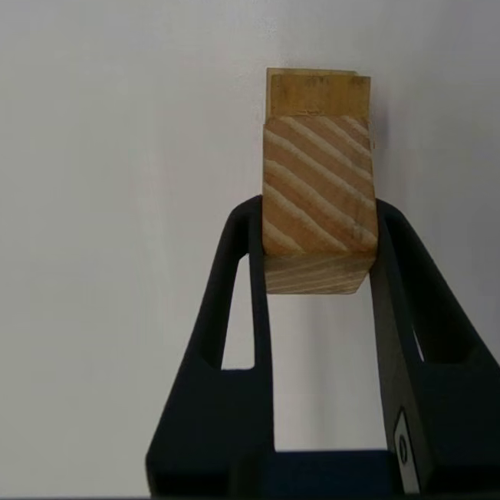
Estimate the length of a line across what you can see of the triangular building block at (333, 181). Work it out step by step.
Physical size ≈ 2.6 cm
Edge pixels: (262, 181), (373, 181)
Size in the image = 373 − 262 = 111 px
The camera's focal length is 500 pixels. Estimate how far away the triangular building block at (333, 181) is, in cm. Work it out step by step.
Depth = focal length × physical size ÷ size in the image = 500 × 2.6 ÷ 111 = 11.7 cm
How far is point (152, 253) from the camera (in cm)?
21.7
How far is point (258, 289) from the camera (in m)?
0.103
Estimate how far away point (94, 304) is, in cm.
22.9
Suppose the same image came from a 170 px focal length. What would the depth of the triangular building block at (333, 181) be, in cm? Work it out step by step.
Depth = focal length × physical size ÷ size in the image = 170 × 2.6 ÷ 111 = 4.0 cm
